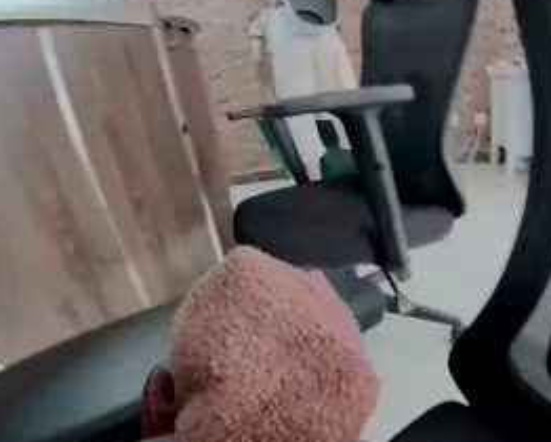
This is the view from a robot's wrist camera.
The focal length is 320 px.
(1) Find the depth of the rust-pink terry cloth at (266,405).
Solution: About 6.1 cm.
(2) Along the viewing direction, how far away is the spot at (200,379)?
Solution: About 7.0 cm.
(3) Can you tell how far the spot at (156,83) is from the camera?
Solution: About 79.9 cm.
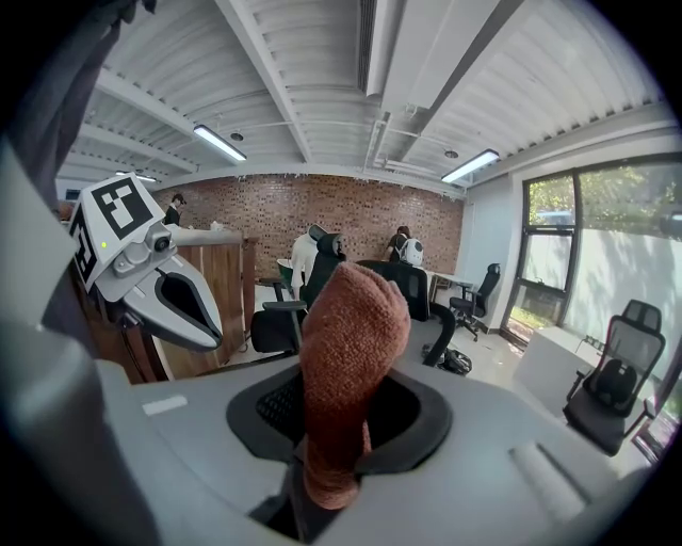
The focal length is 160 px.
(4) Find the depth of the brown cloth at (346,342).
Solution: About 6.9 cm.
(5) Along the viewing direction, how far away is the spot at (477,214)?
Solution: About 253.6 cm.
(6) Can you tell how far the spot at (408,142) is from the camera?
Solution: About 201.6 cm.
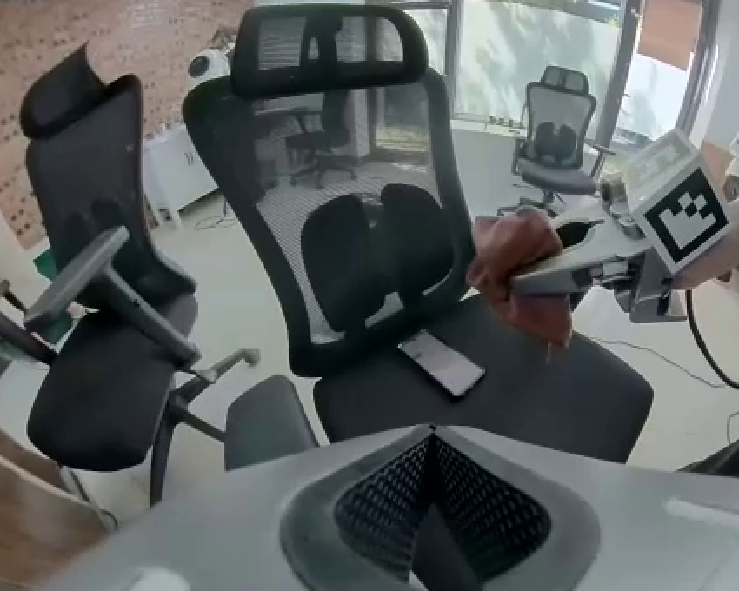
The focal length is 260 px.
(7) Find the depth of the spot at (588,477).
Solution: About 4.8 cm.
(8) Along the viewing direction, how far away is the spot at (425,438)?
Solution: About 9.1 cm.
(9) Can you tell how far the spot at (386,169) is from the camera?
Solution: About 48.3 cm.
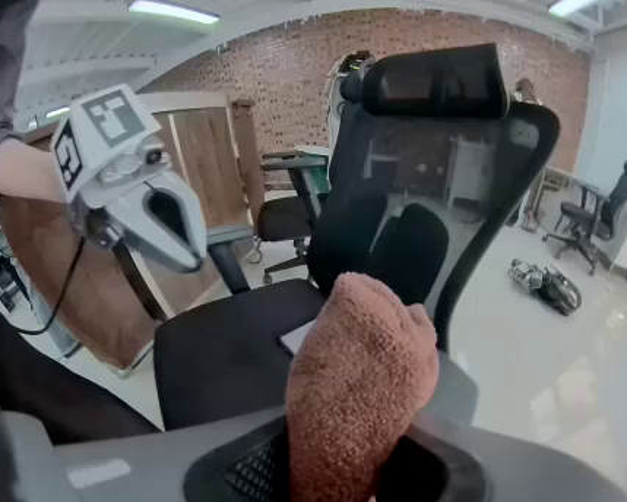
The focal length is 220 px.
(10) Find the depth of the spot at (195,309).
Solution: About 52.8 cm.
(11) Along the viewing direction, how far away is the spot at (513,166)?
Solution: About 29.1 cm.
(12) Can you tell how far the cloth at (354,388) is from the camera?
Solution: About 5.8 cm.
